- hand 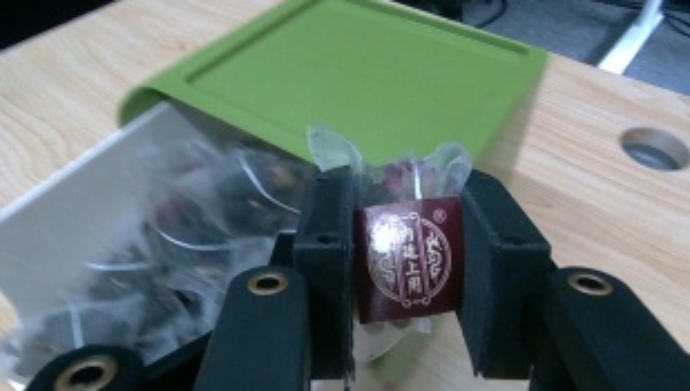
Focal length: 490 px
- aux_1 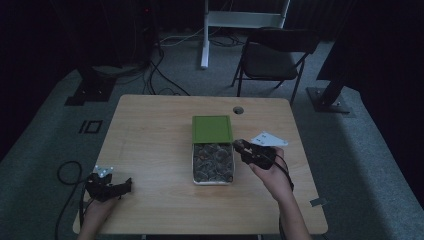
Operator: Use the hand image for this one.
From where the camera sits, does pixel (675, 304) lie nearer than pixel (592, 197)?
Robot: Yes.
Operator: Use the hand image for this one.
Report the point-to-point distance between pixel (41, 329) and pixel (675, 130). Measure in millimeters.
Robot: Approximately 433 millimetres.
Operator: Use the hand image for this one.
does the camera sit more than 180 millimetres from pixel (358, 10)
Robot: Yes.
